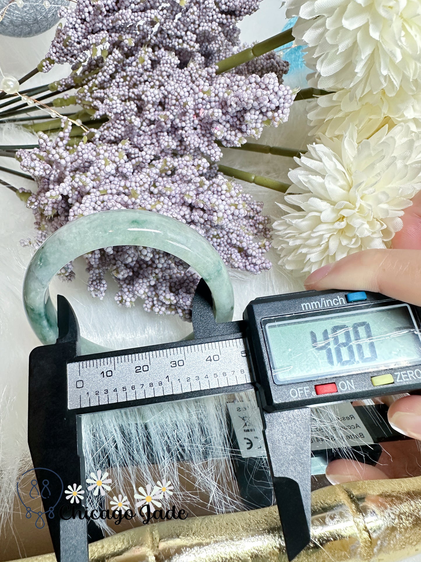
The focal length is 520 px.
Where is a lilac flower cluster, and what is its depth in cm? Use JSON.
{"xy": [152, 194], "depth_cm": 17.8}
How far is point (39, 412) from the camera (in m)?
0.155
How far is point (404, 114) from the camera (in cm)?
18.4
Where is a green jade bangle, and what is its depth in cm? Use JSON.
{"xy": [119, 236], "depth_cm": 14.9}
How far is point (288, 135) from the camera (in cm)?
22.9
